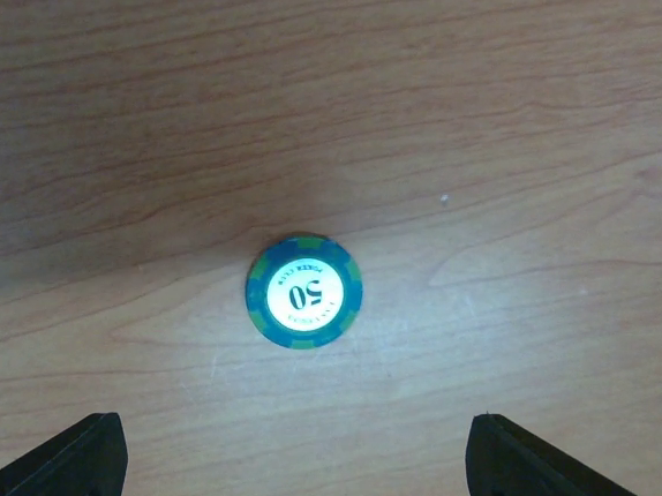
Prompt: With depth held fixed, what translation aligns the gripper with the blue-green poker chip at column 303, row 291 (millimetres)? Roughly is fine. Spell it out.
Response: right: two millimetres / up: four millimetres

